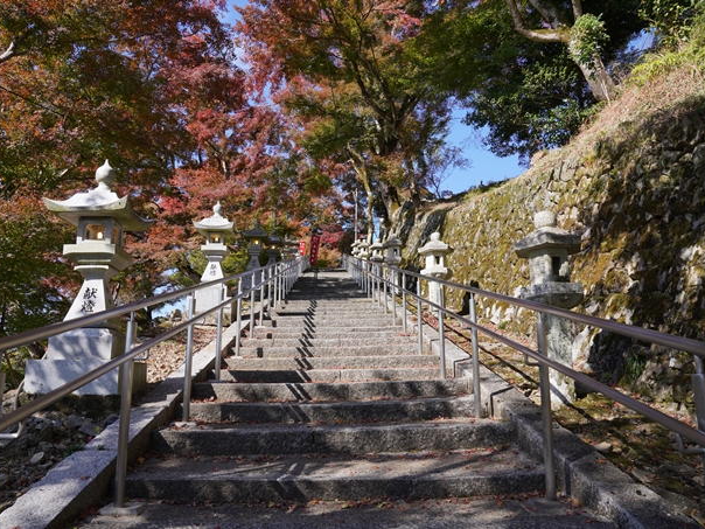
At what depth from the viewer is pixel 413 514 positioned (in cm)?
228

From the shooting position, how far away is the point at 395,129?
14.5m

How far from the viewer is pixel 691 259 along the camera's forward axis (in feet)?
13.4

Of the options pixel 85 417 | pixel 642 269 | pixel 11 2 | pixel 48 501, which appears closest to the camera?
pixel 48 501

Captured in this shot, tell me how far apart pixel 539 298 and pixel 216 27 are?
308 inches

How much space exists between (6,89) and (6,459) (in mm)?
5814

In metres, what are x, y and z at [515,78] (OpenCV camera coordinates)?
(4.29, -4.89, 11.72)

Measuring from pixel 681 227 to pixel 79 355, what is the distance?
5808 millimetres

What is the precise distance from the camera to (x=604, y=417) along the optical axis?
347cm

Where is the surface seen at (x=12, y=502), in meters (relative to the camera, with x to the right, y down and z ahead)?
(-1.89, 1.32, 2.43)

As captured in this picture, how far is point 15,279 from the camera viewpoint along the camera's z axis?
22.3 feet

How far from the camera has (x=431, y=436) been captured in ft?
10.1

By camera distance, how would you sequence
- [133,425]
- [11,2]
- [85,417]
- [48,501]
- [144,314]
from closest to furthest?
1. [48,501]
2. [133,425]
3. [85,417]
4. [11,2]
5. [144,314]

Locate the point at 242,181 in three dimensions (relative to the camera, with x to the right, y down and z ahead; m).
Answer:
(-2.98, -2.24, 11.89)

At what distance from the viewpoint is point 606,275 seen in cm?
523

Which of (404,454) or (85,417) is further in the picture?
(85,417)

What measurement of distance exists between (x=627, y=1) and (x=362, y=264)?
346 inches

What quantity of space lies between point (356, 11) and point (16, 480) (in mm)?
12047

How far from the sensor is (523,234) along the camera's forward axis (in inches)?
307

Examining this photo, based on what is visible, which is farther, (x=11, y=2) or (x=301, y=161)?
(x=301, y=161)

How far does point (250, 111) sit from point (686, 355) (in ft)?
40.0

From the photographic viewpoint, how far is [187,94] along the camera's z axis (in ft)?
32.3

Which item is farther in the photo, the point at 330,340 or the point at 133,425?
the point at 330,340
